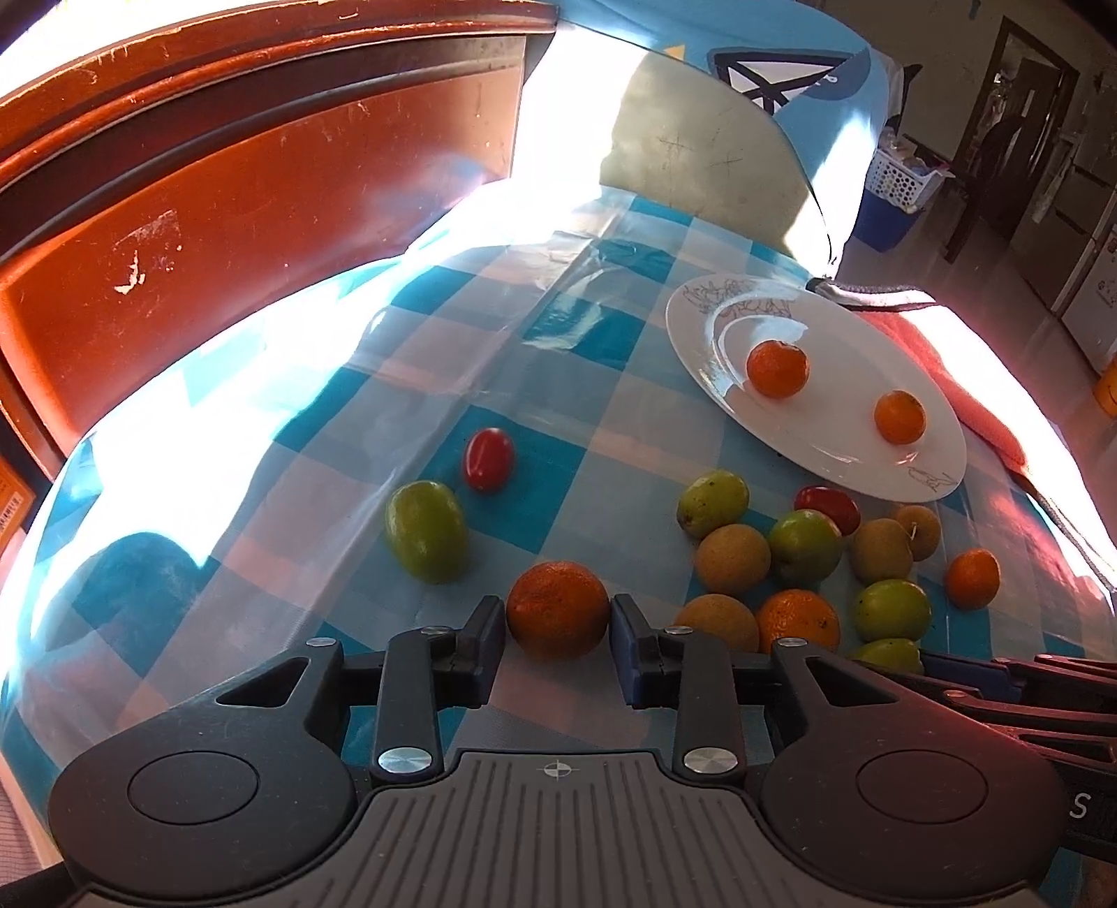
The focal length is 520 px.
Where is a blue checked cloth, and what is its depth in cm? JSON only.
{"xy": [207, 531], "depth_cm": 17.2}
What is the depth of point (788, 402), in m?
0.257
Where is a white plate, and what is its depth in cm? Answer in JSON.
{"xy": [719, 316], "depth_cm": 29.6}
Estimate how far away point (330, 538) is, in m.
0.178
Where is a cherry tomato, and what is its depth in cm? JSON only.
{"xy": [490, 452], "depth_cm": 19.6}
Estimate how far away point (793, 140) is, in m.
0.326
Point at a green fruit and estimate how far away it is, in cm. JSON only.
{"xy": [424, 522], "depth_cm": 16.5}
